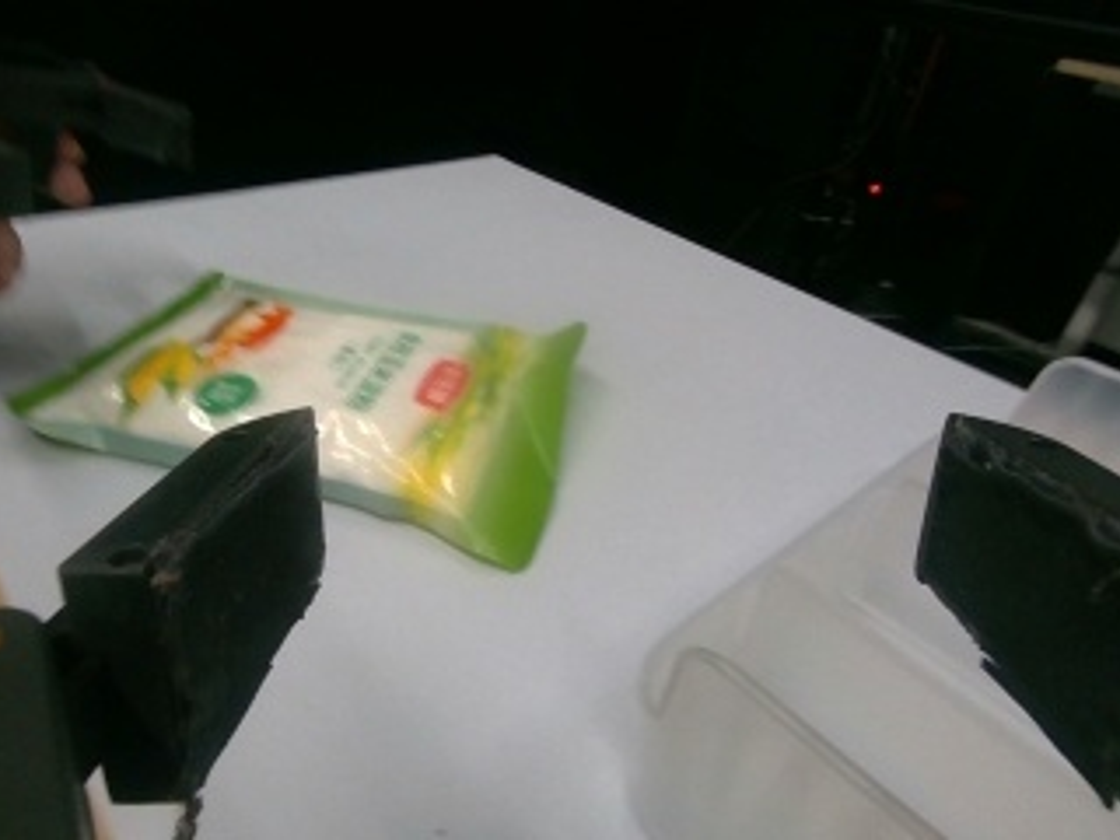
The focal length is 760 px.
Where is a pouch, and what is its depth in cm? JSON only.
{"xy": [330, 397], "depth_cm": 32.3}
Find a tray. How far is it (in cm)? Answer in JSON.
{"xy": [817, 698], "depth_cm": 24.2}
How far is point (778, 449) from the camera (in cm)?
38.0
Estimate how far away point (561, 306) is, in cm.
49.1
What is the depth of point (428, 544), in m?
0.300
